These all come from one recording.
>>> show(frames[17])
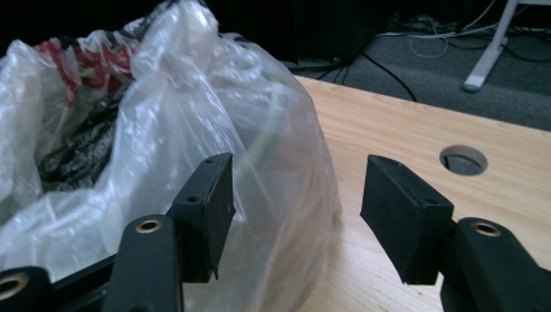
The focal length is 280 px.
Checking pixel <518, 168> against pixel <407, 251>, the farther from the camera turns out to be pixel <518, 168>.
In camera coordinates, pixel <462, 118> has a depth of 15.0 inches.
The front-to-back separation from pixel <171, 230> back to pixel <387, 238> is 0.8 inches.
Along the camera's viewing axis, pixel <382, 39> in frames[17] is 70.2 inches out.
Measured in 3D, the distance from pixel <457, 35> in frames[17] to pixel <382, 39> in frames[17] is 16.3 inches.
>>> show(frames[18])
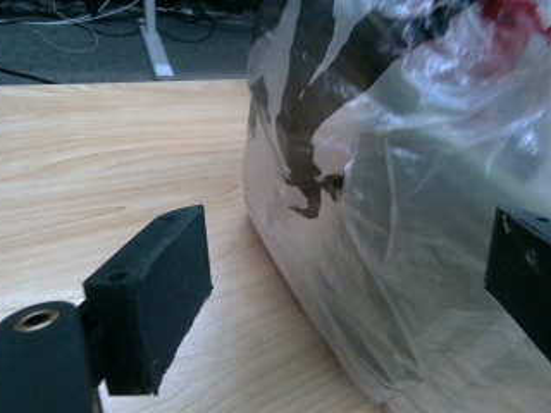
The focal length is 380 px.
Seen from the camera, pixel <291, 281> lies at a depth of 10.4 inches.
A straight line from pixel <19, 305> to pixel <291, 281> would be 6.8 inches long.
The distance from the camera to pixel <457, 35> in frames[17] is 64.5 inches.
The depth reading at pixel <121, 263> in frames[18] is 2.8 inches.
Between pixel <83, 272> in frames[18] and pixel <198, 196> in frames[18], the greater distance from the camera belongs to pixel <198, 196> in frames[18].
